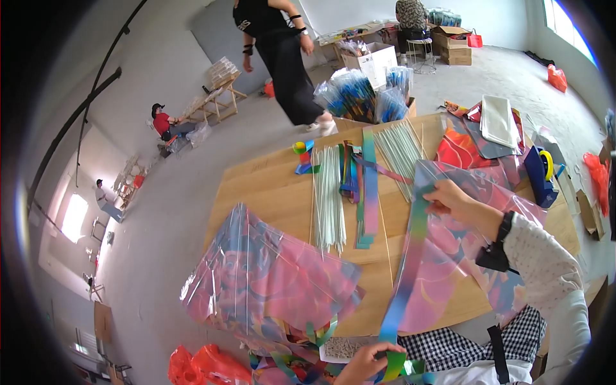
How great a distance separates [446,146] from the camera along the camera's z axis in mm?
610

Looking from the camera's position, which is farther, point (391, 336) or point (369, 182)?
point (369, 182)

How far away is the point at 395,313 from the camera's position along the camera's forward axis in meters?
0.382

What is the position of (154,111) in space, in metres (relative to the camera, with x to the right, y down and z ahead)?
(-2.252, -1.144, 1.695)

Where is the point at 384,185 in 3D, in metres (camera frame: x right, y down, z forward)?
(0.199, -0.039, 0.627)

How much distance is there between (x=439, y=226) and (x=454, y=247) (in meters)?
0.075

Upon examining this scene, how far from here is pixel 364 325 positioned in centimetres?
41.3

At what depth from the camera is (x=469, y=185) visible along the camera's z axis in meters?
0.490

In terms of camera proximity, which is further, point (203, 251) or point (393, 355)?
point (203, 251)

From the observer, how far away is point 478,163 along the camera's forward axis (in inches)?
21.45

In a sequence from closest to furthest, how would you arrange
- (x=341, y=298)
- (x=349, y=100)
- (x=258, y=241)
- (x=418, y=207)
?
1. (x=418, y=207)
2. (x=341, y=298)
3. (x=258, y=241)
4. (x=349, y=100)

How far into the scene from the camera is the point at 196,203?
1799 mm

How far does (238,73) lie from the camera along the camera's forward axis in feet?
7.924

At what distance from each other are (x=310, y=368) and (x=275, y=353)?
14.5 centimetres

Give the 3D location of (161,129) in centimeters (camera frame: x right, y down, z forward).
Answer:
(-226.0, -94.8, 192.3)

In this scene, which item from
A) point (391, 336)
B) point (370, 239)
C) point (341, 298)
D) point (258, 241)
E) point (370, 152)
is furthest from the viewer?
point (370, 152)

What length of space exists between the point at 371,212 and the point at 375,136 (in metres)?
0.340

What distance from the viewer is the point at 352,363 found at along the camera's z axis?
0.272m

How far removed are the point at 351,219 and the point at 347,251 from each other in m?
0.101

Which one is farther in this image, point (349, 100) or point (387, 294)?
point (349, 100)

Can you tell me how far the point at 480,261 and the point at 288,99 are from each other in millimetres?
1395

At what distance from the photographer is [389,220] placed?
55.8 cm

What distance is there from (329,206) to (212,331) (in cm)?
125.7
